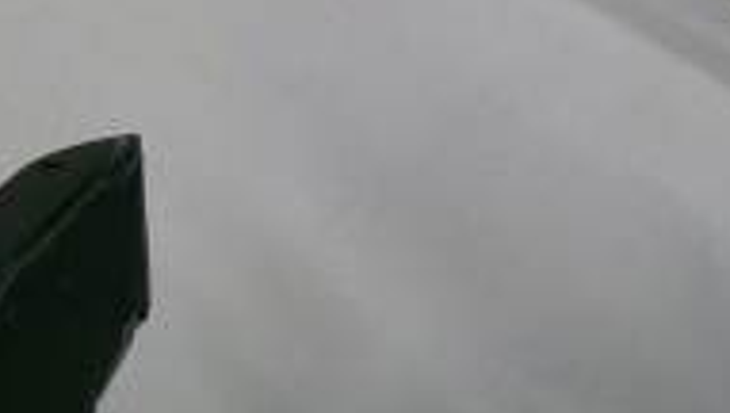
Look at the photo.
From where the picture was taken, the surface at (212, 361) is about 15cm away.
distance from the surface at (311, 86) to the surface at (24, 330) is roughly 12cm
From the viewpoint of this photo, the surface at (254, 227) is 16cm away.
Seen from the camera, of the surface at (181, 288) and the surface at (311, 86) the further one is the surface at (311, 86).
